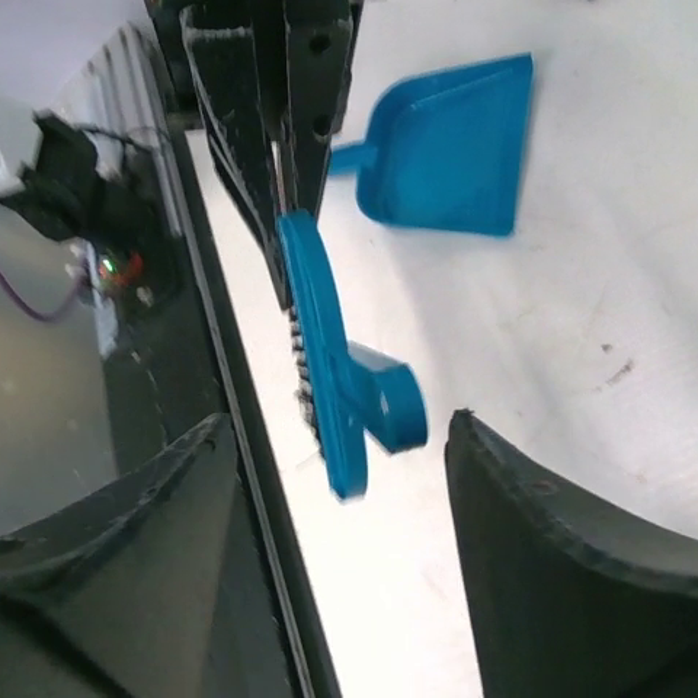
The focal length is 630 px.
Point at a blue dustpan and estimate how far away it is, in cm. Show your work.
Position in the image: (436, 160)
Opposite edges: (421, 227), (436, 73)
Apparent size = sqrt((436 - 421)^2 + (227 - 73)^2) = 155 px
True size: about 11.3 cm
Distance = focal length * true size / apparent size = 630 * 11.3 / 155 = 45.9 cm
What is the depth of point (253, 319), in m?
0.497
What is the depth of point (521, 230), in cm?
39.1
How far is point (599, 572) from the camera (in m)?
0.061
